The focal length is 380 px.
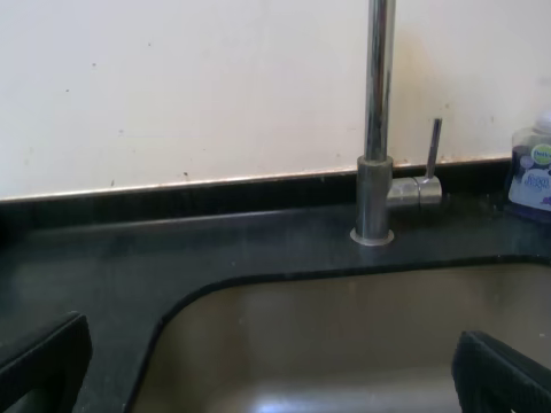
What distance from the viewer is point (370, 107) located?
0.39 metres

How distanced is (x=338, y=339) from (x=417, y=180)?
0.638 feet

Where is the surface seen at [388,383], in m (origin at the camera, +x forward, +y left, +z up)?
(0.394, -0.120, -0.189)

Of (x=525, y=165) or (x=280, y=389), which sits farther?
(x=525, y=165)

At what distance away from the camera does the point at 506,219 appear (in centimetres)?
45.0

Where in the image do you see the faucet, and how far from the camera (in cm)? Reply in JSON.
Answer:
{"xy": [375, 115], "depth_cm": 38.4}

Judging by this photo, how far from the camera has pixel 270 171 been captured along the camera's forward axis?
52.9 cm

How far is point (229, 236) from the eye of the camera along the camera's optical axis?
46.7cm

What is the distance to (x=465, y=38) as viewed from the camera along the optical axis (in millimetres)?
463

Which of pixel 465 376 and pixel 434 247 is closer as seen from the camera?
pixel 465 376

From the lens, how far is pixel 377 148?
1.306ft

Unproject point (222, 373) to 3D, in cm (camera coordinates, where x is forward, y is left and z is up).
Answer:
(37.5, 5.4, -16.9)

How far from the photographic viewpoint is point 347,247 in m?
0.43

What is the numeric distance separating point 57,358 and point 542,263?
0.44 meters

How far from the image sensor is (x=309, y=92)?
488 mm

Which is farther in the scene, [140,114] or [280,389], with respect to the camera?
[140,114]

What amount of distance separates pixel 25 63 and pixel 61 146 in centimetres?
10.8

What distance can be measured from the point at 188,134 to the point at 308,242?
22.0cm
